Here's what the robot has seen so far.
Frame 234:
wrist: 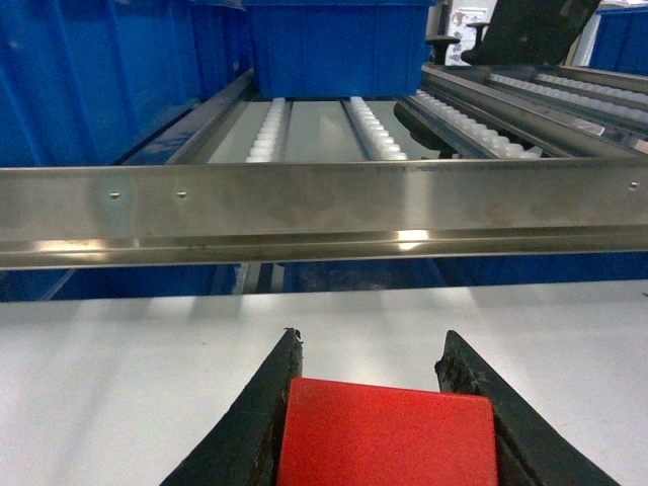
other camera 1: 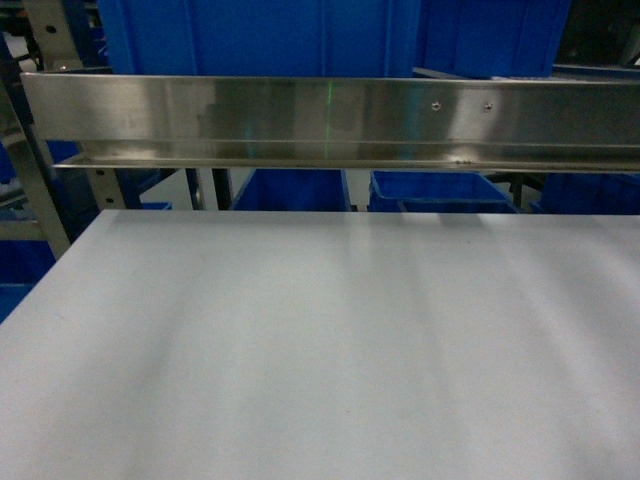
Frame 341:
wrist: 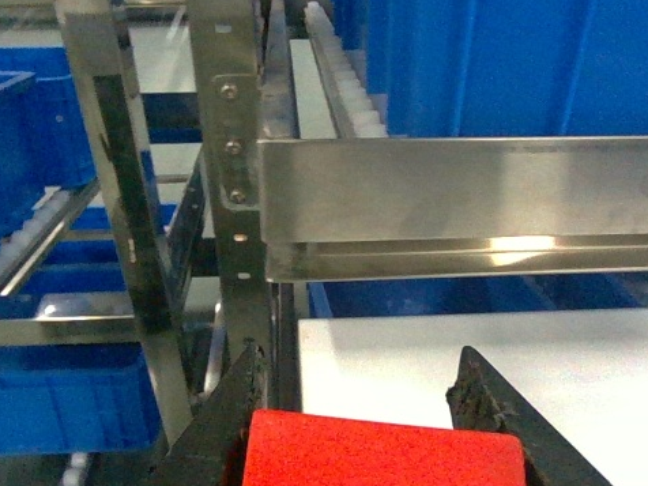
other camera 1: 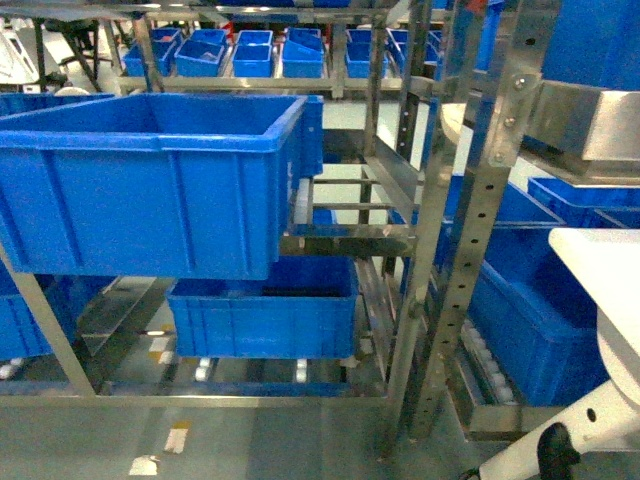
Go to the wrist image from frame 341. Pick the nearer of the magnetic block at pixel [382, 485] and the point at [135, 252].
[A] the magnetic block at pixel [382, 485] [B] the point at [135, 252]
A
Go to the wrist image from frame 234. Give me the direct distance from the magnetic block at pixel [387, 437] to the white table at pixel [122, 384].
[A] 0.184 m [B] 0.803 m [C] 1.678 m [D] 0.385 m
D
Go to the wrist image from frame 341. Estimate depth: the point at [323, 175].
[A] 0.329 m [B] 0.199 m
A
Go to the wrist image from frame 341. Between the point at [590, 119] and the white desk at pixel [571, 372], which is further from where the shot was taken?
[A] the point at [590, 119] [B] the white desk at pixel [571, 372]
B
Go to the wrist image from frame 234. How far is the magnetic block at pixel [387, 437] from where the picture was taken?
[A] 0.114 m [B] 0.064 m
B
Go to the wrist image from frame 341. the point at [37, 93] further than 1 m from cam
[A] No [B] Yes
A
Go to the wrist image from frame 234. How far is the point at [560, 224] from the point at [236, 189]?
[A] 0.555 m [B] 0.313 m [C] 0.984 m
B
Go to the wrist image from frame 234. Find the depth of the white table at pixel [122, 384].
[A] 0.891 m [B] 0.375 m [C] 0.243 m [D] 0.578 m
B
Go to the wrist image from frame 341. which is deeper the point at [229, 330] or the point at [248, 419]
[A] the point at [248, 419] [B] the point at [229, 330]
B
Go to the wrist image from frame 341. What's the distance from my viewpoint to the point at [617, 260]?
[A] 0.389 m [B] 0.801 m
A
